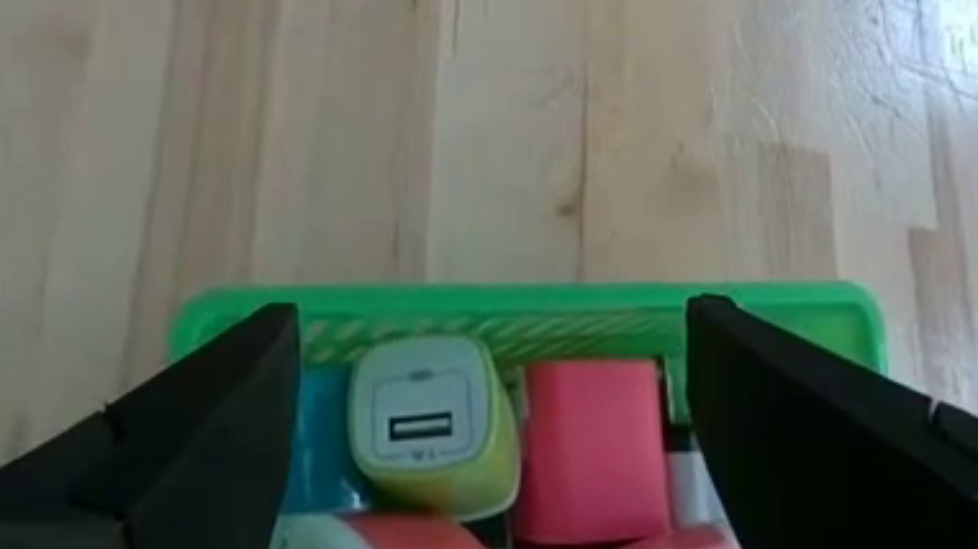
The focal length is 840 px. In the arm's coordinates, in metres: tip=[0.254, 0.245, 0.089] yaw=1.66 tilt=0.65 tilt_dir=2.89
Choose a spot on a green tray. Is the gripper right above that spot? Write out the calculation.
Green tray: at (512, 304)
Spot straight below the gripper: (415, 367)
Offset right in the picture: about 0.018 m
Offset up in the picture: about 0.012 m
Picture right, in the arm's axes = (cos(yaw), sin(yaw)) = (cos(1.66), sin(1.66)) = (-0.089, 0.996)
Picture up, in the arm's axes = (-sin(yaw), cos(yaw)) = (-0.996, -0.089)
Move = offset right * picture right + offset up * picture up = 0.018 * (-0.089, 0.996) + 0.012 * (-0.996, -0.089) = (-0.014, 0.017) m
New position = tip + move = (0.254, 0.245) + (-0.014, 0.017) = (0.240, 0.262) m
Length of the move = sqrt((-0.014)^2 + 0.017^2) = 0.022 m
Lined up (within 0.02 m)? 0.022 >= 0.02, so no
